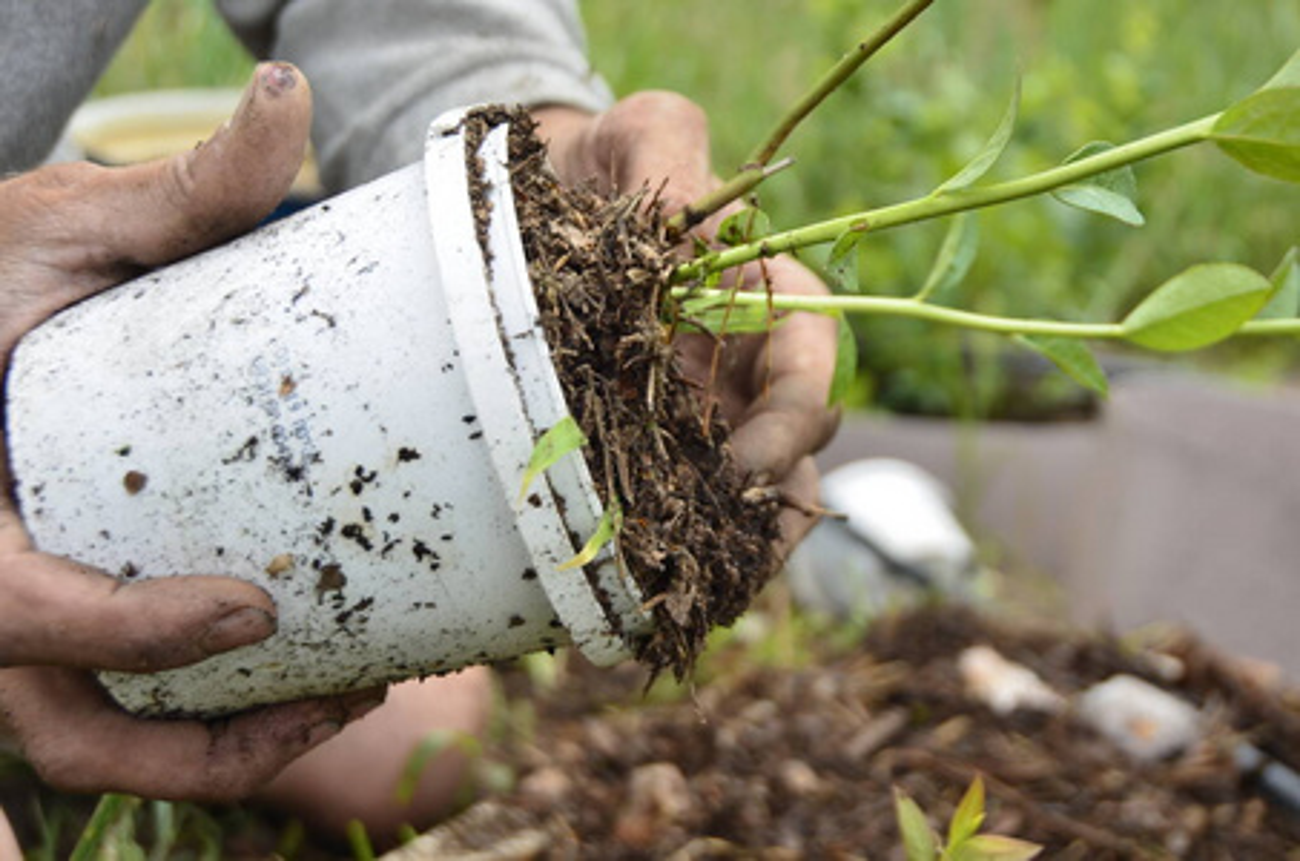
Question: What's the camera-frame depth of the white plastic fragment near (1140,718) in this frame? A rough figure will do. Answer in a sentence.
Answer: The white plastic fragment near (1140,718) is at a depth of 0.84 meters.

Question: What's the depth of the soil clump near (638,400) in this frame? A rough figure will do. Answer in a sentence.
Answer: The soil clump near (638,400) is at a depth of 0.55 meters.

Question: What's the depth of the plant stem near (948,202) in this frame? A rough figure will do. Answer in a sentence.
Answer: The plant stem near (948,202) is at a depth of 0.54 meters.

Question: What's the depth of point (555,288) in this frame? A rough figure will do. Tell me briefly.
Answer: Point (555,288) is at a depth of 0.54 meters.

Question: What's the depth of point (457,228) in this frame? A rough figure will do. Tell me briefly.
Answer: Point (457,228) is at a depth of 0.53 meters.

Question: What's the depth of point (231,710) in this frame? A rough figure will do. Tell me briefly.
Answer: Point (231,710) is at a depth of 0.59 meters.

